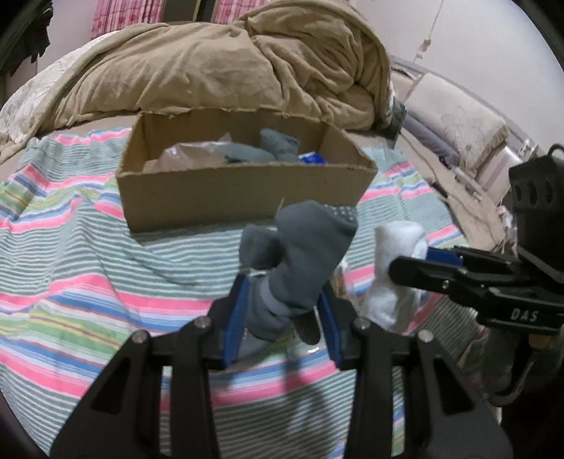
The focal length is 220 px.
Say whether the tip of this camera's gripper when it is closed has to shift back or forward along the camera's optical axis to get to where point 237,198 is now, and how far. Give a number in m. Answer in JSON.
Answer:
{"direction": "forward", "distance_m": 0.046}

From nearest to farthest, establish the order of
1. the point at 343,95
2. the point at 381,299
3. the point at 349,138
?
1. the point at 381,299
2. the point at 349,138
3. the point at 343,95

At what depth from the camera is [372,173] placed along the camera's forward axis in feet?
0.707

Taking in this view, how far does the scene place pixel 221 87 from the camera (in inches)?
15.18

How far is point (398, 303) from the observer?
0.422 ft

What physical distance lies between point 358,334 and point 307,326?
4.7 cm

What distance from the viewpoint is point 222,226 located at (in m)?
0.190

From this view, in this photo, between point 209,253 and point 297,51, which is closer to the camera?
point 209,253

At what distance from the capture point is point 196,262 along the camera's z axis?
0.166 meters

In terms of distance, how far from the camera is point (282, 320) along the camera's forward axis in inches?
4.12

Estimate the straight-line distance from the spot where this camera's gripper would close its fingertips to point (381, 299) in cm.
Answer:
7.4

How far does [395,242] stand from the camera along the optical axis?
12.4 cm

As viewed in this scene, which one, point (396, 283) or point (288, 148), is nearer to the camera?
point (396, 283)

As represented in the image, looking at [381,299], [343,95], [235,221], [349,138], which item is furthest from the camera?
[343,95]

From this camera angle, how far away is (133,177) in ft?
0.390

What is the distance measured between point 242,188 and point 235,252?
0.179ft

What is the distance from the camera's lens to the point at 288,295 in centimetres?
10.1

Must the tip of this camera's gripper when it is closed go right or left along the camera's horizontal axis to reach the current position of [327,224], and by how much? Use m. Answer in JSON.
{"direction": "right", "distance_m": 0.021}

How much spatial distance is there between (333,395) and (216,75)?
1.819 feet

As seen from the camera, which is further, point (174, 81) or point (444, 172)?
point (444, 172)

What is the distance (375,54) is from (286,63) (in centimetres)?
27.3

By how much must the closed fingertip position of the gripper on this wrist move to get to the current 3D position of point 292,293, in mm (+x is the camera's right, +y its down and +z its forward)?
(6, -4, -30)

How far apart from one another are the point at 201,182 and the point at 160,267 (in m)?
0.074

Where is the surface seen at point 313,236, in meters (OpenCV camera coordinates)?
(0.015, 0.003, 0.096)

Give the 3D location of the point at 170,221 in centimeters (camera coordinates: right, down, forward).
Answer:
(-9.4, -0.5, 16.8)

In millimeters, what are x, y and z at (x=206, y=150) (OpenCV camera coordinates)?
(-66, -69, 177)

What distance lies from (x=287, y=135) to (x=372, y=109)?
51.3cm
